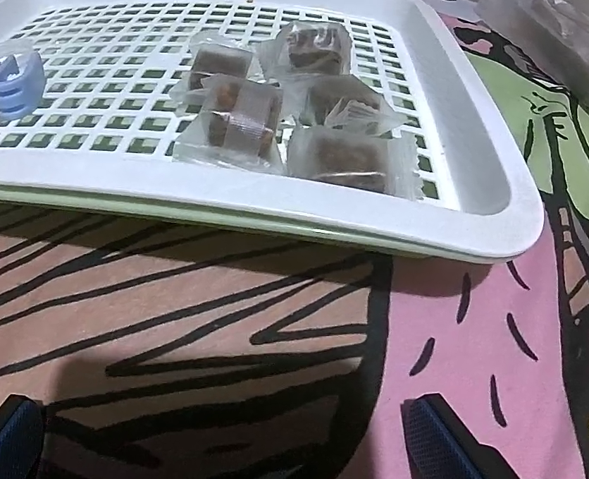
<question>How far is the white slotted plastic tray at (x=487, y=155) from where the picture was taken (inches)?</question>
<answer>~6.1 in</answer>
<question>Compute the depth of the surface at (x=158, y=153) in camera coordinates. Report lengths in inches.</question>
<answer>~6.2 in</answer>
<question>What is the distance between the camera and the surface at (x=92, y=334) (inches)?</question>
<answer>~4.7 in</answer>
<question>Give the depth of the surface at (x=191, y=114) relative to the camera. Report lengths in inches.</question>
<answer>~7.0 in</answer>
